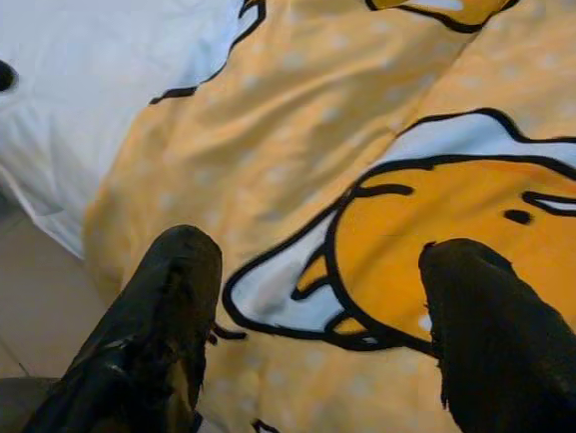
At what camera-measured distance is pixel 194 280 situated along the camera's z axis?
0.266ft

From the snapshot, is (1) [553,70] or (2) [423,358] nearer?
(2) [423,358]

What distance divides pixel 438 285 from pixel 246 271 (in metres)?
0.150

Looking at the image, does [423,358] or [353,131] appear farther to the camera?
[353,131]

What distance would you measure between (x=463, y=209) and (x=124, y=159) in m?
0.232

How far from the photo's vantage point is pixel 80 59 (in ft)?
1.200

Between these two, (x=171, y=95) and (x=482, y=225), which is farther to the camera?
(x=171, y=95)

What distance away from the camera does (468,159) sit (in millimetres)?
220

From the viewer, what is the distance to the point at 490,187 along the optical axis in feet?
0.697

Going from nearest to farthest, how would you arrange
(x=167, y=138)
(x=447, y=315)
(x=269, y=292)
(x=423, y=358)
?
(x=447, y=315) → (x=423, y=358) → (x=269, y=292) → (x=167, y=138)

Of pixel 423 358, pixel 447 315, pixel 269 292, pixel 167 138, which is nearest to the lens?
pixel 447 315

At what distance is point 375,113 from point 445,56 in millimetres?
65

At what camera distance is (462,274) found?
0.273ft

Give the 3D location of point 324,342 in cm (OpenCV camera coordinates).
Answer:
(1.9, 6.5, 20.7)

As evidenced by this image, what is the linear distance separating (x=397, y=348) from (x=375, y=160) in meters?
0.103

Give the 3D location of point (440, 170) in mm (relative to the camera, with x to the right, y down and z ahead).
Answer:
(83, -25, 219)

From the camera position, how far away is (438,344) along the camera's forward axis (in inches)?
3.60

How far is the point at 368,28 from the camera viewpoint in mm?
244

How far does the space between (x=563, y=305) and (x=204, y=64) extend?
0.267 m

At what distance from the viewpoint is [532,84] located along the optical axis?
250mm

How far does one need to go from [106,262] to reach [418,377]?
24.6 cm

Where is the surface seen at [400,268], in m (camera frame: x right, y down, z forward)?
(0.057, 0.026, 0.203)

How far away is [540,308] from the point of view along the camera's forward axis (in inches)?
2.73
